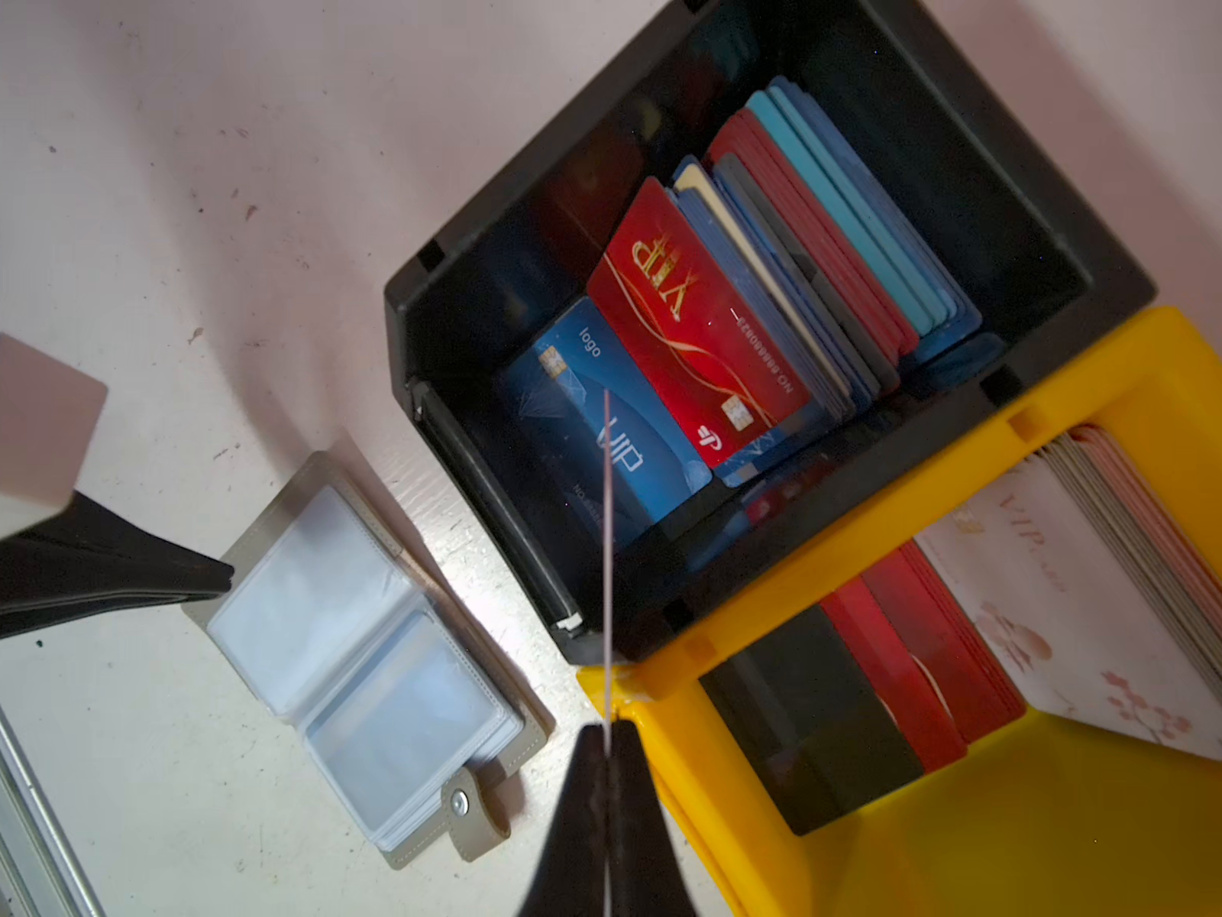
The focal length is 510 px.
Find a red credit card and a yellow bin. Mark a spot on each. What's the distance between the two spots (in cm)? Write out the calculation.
Red credit card: at (701, 348), depth ≈ 17.9 cm
Yellow bin: at (1073, 819), depth ≈ 14.9 cm
Offset in the image plane ≈ 16.9 cm
Depth offset = 17.9 − 14.9 = 3.0 cm
Distance = √(offset in the image plane² + depth offset²) = √(16.9² + 3.0²) = 17.2 cm
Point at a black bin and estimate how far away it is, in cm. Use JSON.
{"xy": [1052, 278], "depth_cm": 11.9}
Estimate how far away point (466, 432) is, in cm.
18.1
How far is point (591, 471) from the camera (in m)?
0.21
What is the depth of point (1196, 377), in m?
0.11
